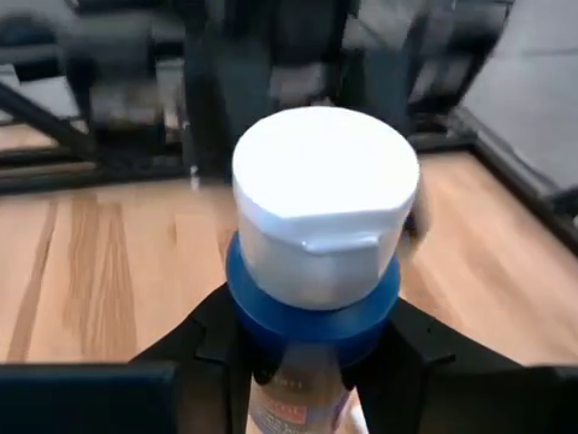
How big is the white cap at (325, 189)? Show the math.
Actual size ≈ 3.6 cm
Opposite edges: (325, 106), (325, 309)
Apparent size = 309 - 106 = 203 px
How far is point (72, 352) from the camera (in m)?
0.334
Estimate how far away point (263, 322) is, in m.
0.068
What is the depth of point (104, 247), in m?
0.420
